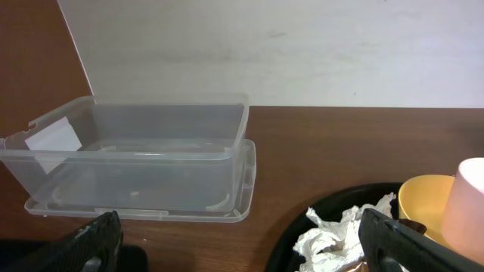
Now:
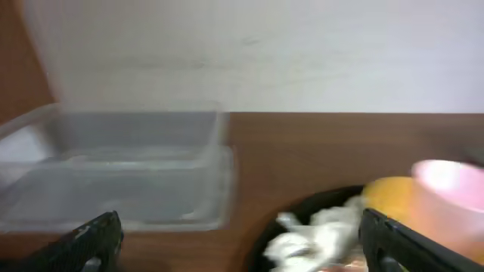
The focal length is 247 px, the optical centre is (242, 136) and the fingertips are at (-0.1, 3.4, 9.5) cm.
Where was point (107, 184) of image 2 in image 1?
[134, 174]
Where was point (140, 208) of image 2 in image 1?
[165, 199]
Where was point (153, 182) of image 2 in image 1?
[179, 174]
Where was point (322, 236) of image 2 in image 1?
[352, 233]
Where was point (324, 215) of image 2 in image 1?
[354, 212]
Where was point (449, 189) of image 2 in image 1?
out of view
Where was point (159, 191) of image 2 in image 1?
[185, 183]
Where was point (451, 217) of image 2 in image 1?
out of view
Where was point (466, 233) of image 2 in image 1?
out of view
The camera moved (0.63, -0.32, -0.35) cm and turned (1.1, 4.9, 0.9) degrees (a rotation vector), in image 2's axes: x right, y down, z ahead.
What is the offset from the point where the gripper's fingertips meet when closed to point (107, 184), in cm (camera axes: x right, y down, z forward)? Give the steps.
In image 1: (134, 174)
Lens distortion: small
Without the rotation = (134, 174) rotated by (-1.1, -4.9, -0.9) degrees = (108, 183)
Parallax in x = 108 - 107 = 1 px, too small to triangulate
Estimated depth ≈ 28.4 cm
Right of the camera ≈ -15.8 cm
Down from the camera ≈ 5.6 cm
Offset = (right, down, depth) - fingertips = (-15.8, 5.6, 28.4) - (-0.1, 3.4, 9.5) = (-15.7, 2.2, 18.9) cm
Between the fingers? no
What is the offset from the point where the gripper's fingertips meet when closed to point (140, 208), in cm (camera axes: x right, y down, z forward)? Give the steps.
In image 1: (165, 199)
Lens distortion: small
Without the rotation = (165, 199) rotated by (-1.1, -4.9, -0.9) degrees = (142, 208)
Parallax in x = 142 - 140 = 2 px, too small to triangulate
Estimated depth ≈ 31.7 cm
Right of the camera ≈ -13.3 cm
Down from the camera ≈ 9.4 cm
Offset = (right, down, depth) - fingertips = (-13.3, 9.4, 31.7) - (-0.1, 3.4, 9.5) = (-13.2, 6.0, 22.2) cm
Between the fingers? no
